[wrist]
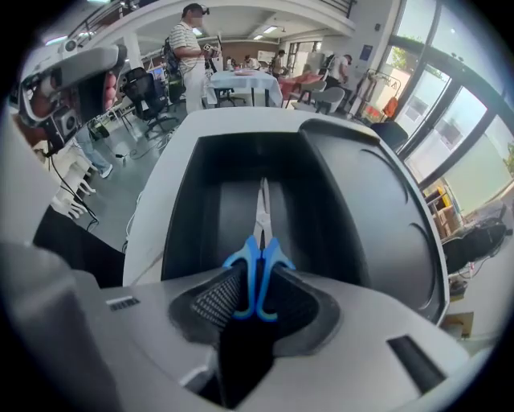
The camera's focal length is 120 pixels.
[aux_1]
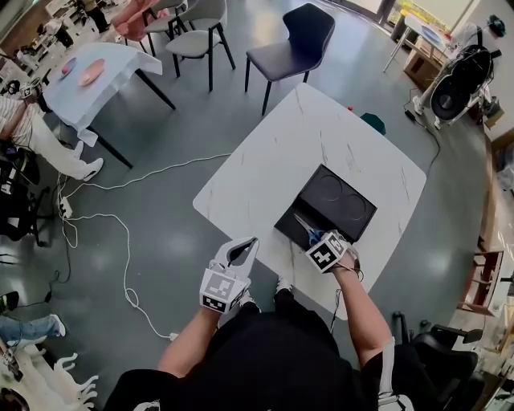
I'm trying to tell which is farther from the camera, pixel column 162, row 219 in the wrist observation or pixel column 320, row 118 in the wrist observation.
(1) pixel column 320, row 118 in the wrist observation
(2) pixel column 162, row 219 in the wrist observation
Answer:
1
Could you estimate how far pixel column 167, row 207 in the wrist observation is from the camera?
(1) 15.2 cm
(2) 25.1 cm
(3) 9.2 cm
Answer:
1
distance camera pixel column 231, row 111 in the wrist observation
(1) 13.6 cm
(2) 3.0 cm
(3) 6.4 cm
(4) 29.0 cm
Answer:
4
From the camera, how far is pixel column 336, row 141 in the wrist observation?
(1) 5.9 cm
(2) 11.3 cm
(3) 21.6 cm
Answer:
2
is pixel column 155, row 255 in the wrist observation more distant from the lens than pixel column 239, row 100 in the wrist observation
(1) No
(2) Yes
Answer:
1
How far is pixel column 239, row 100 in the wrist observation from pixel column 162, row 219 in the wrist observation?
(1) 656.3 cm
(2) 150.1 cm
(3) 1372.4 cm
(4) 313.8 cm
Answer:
4
